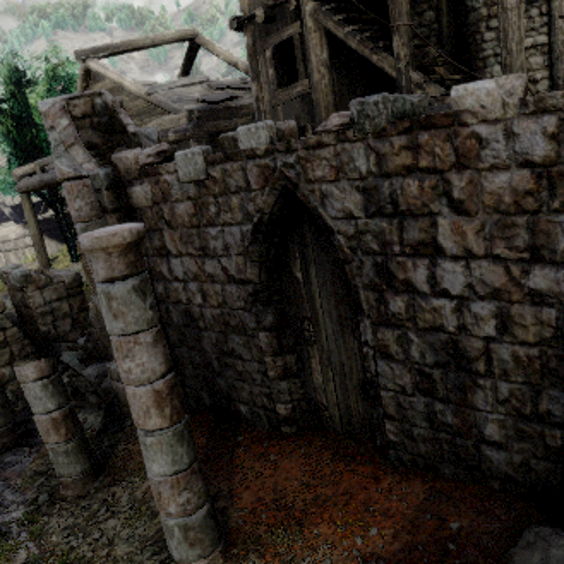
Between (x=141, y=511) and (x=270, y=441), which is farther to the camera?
(x=270, y=441)

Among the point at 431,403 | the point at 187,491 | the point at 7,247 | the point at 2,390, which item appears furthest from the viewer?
the point at 7,247

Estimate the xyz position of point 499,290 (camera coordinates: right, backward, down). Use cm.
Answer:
(213, -522, 10)

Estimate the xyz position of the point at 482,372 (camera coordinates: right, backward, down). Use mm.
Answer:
(2129, -5553, 973)

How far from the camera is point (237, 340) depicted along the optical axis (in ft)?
28.2

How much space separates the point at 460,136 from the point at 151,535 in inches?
233

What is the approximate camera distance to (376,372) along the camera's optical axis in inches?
258

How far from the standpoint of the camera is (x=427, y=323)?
5.91 m

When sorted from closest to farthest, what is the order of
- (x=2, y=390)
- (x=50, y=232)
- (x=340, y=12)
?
1. (x=2, y=390)
2. (x=340, y=12)
3. (x=50, y=232)

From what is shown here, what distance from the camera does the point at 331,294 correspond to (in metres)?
7.27

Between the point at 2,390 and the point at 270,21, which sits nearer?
the point at 2,390

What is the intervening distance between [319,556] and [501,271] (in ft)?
11.5

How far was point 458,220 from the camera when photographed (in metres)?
5.38

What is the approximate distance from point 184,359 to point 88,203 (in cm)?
305

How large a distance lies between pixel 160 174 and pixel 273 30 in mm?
7553

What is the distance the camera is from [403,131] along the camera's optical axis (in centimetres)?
563

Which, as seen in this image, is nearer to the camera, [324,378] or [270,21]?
[324,378]

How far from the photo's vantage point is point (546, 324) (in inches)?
195

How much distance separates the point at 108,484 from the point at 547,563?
657 centimetres

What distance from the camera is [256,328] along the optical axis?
8149 mm

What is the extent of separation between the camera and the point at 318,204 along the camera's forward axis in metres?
6.62

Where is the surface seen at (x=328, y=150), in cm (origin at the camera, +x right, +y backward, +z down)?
(55, -637, -142)

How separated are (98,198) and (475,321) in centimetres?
674
